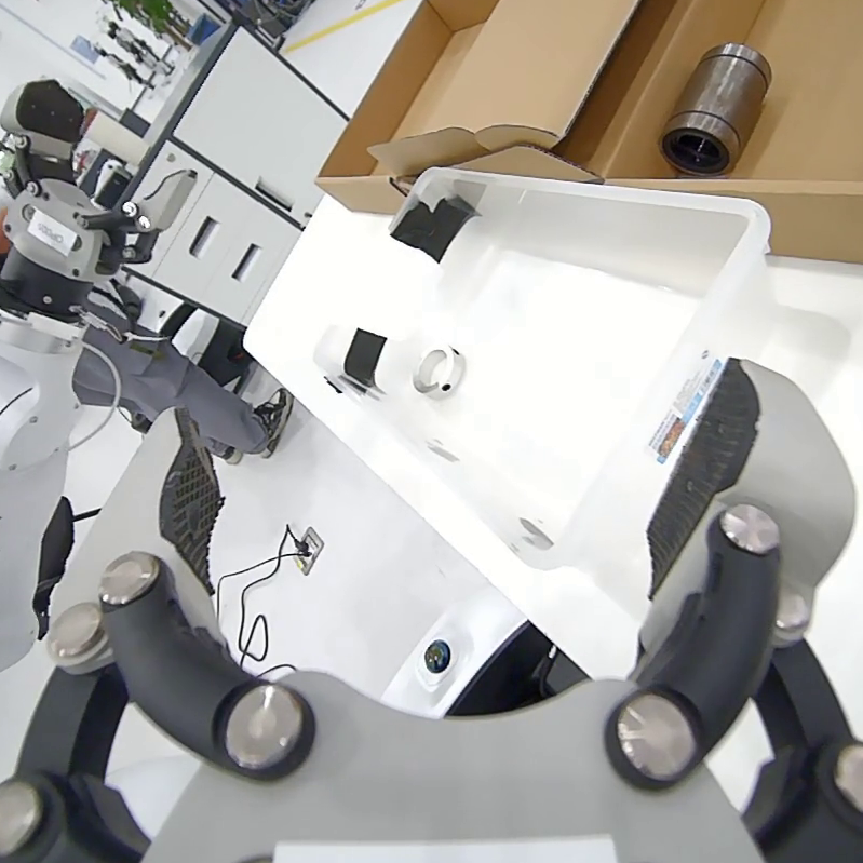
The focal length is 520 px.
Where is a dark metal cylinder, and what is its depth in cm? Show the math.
Position in the image: (714, 117)
Opposite edges: (681, 92), (753, 128)
Size in the image = sqrt((753 - 681)^2 + (128 - 92)^2) = 80 px
Real size ≈ 5.5 cm
Depth = focal length * real size / size in the image = 520 * 5.5 / 80 = 35.8 cm
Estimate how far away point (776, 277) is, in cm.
30.9
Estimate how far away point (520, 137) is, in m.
0.34
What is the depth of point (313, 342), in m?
0.66
